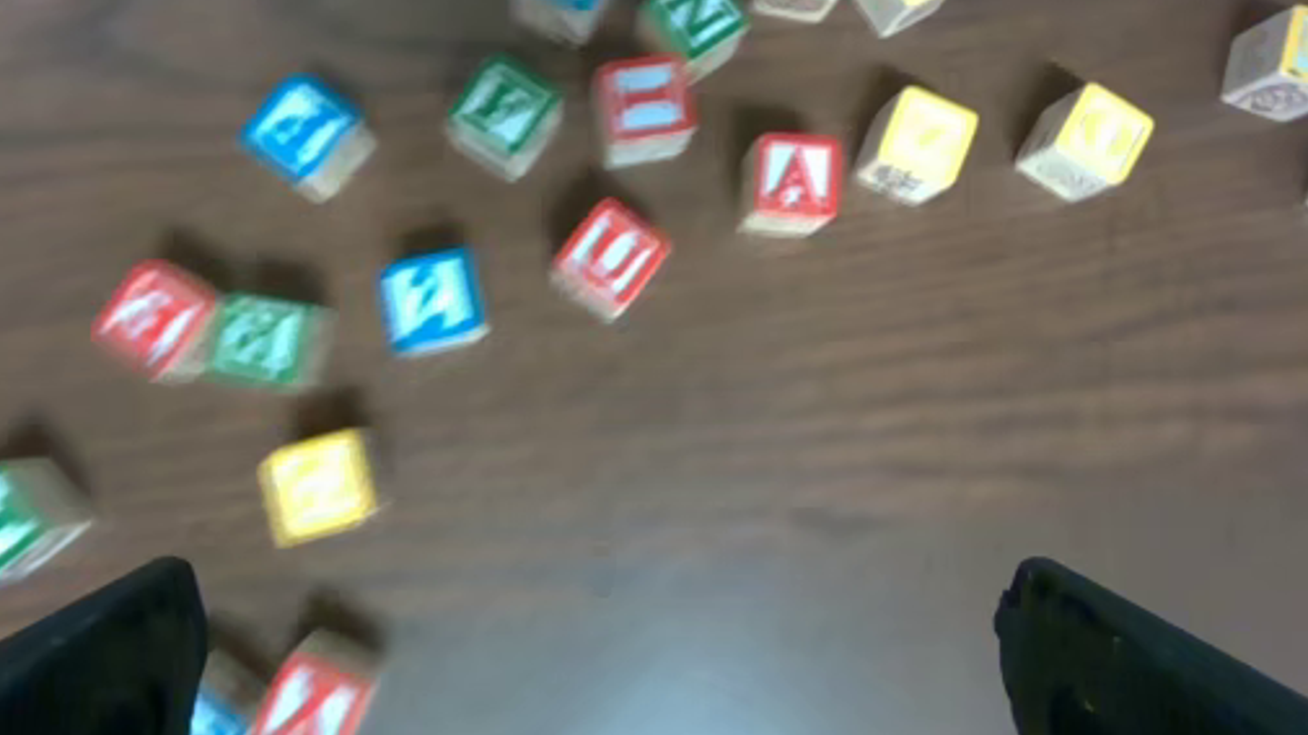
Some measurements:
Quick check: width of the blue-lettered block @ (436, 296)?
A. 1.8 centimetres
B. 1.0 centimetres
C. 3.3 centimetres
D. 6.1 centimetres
C. 3.3 centimetres
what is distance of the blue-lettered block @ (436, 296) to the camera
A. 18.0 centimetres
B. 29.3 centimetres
B. 29.3 centimetres
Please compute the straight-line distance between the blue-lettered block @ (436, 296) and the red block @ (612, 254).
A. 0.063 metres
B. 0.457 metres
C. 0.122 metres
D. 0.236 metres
A. 0.063 metres
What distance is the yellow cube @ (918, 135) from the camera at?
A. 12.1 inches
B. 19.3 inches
A. 12.1 inches
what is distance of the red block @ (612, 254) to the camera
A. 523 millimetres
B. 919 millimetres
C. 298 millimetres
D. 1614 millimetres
C. 298 millimetres
